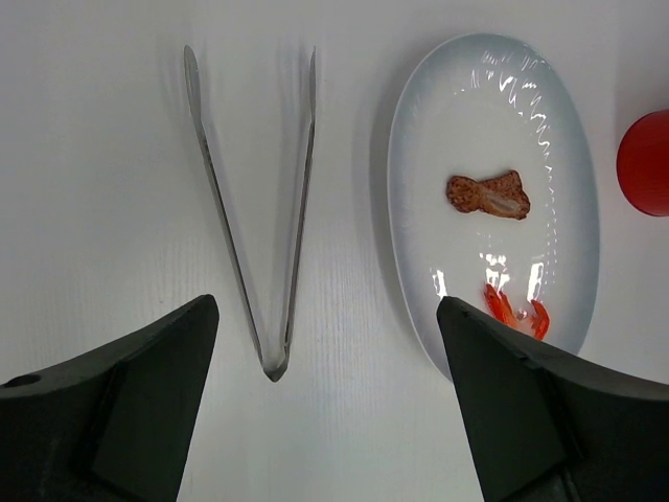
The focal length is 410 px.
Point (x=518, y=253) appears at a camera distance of 38.1 centimetres.
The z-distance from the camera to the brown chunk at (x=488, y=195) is 36.7 centimetres.
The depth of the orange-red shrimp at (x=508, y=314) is 37.3 centimetres.
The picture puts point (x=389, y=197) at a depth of 33.1 centimetres.
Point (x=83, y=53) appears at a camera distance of 31.9 centimetres.
